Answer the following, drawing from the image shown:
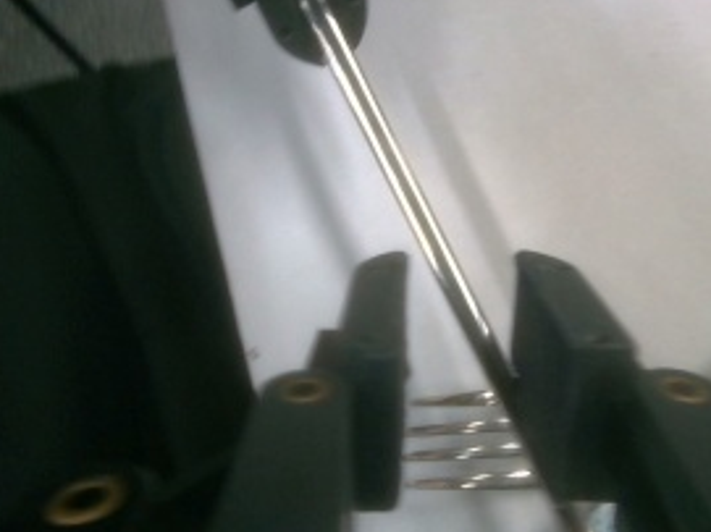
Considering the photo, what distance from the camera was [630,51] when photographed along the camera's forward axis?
171 millimetres

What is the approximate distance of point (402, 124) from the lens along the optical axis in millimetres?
172

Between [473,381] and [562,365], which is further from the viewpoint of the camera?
[473,381]

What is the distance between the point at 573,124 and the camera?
164 mm

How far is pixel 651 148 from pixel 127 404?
7.34 inches

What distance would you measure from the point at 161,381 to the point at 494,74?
0.501 feet

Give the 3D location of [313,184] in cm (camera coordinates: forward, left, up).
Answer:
(16.9, 1.2, 2.4)

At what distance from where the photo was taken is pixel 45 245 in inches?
8.50

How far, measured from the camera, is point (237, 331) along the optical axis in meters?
0.16

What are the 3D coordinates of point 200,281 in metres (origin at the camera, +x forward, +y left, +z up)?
(0.217, 0.056, -0.006)

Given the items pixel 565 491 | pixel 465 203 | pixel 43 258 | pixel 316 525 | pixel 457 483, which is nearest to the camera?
pixel 316 525

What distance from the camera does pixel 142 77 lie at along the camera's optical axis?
28.6 centimetres

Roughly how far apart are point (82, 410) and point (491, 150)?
15.2 cm

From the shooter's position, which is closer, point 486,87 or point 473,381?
point 473,381

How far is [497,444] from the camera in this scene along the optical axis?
135 mm

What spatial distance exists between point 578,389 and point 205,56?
0.548 feet

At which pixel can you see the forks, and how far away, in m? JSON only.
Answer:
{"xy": [465, 449], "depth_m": 0.136}

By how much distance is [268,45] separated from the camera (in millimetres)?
190
